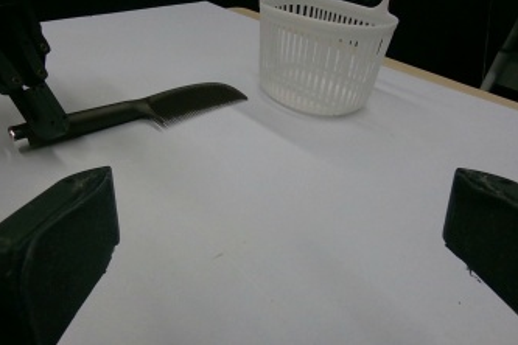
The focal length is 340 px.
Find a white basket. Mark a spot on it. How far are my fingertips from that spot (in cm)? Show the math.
Where the fingertips would meet: pixel (278, 177), depth ≈ 11.2 cm
White basket: pixel (325, 34), depth ≈ 29.5 cm
Forward = object depth - fingertip depth = 29.5 - 11.2 = 18.3 cm
Right of the fingertips ≈ 5.6 cm
Down from the fingertips ≈ -11.4 cm
Distance = √(forward² + right² + down²) = √(18.3² + 5.6² + (-11.4)²) = 22.3 cm
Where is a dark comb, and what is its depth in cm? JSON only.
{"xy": [179, 103], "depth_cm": 34.4}
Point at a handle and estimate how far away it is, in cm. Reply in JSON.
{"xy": [383, 6], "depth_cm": 33.3}
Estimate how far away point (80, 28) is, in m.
0.528
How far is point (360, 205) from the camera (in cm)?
24.7
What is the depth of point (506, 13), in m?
1.330
